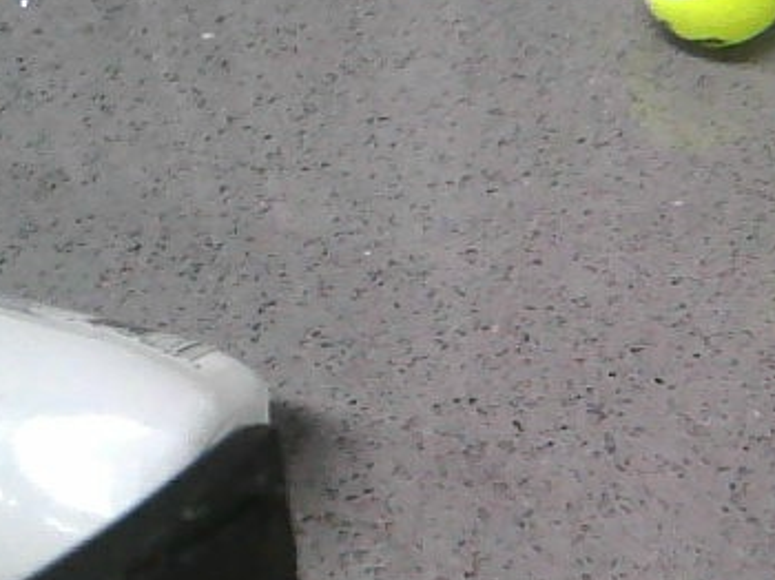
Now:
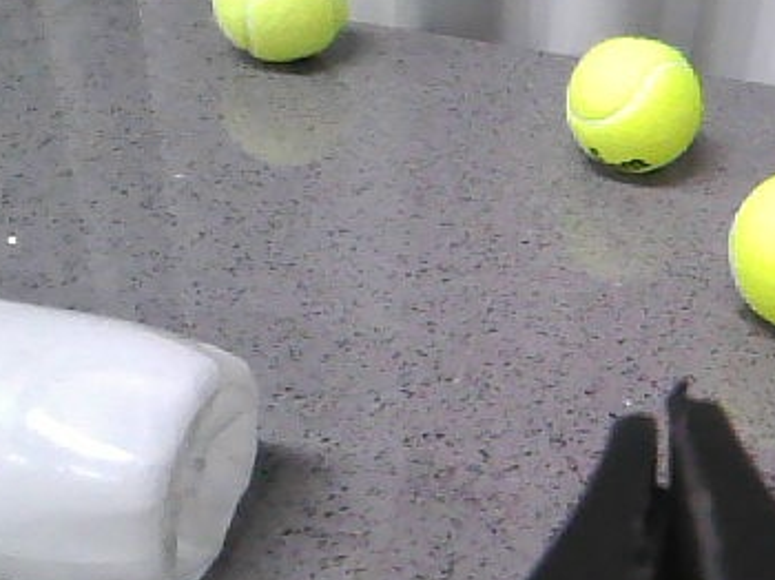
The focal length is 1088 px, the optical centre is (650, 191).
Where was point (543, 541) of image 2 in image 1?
[572, 541]
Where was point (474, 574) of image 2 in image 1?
[498, 579]
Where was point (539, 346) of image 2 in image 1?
[586, 285]
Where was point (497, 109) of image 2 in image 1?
out of view
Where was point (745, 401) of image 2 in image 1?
out of view
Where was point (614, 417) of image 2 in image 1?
[659, 383]
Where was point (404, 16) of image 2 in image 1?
out of view
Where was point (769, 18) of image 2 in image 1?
out of view
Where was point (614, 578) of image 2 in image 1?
on the gripper
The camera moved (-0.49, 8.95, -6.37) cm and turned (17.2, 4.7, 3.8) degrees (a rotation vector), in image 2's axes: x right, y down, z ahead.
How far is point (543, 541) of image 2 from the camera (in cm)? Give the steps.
In image 1: (572, 541)
Lens distortion: small
Without the rotation = (572, 541) rotated by (-17.2, -4.7, -3.8) degrees = (500, 968)
Disparity in y = 968 − 541 = 427 px
Pixels from centre = 968 − 191 = 777 px
Depth = (focal length × move down − pixels from centre × move ahead) / disparity = (1088 × 8.95 − 777 × (-6.37)) / 427 = (9737.6 − (-4949.49)) / 427 = 14687.09 / 427 = 34.4 cm
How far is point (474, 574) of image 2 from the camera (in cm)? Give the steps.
In image 1: (498, 579)
Lens distortion: small
Without the rotation = (498, 579) rotated by (-17.2, -4.7, -3.8) degrees = (413, 1032)
Disparity in y = 1032 − 574 = 458 px
Pixels from centre = 1032 − 191 = 841 px
Depth = (focal length × move down − pixels from centre × move ahead) / disparity = (1088 × 8.95 − 841 × (-6.37)) / 458 = (9737.6 − (-5357.17)) / 458 = 15094.77 / 458 = 33.0 cm
